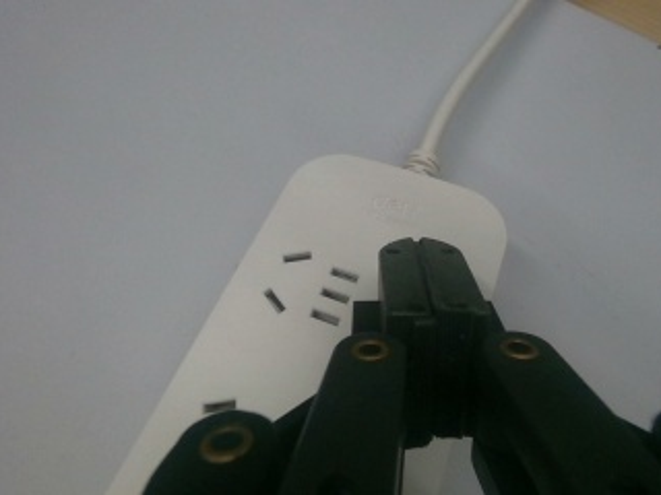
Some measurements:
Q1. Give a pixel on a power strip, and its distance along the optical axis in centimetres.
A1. (302, 269), 12 centimeters

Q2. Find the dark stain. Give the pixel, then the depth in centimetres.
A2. Dark stain not visible.

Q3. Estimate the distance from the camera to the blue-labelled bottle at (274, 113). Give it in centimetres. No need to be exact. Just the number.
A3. Blue-labelled bottle not found.

